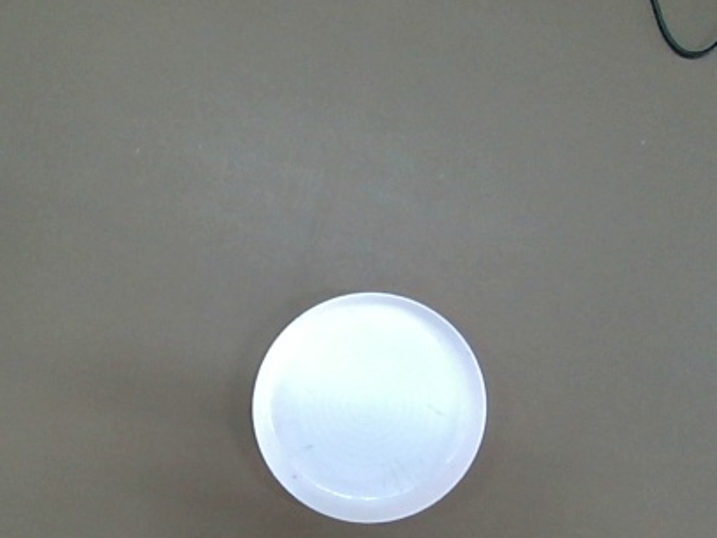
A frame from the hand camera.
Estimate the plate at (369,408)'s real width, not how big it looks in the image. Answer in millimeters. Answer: 188 mm
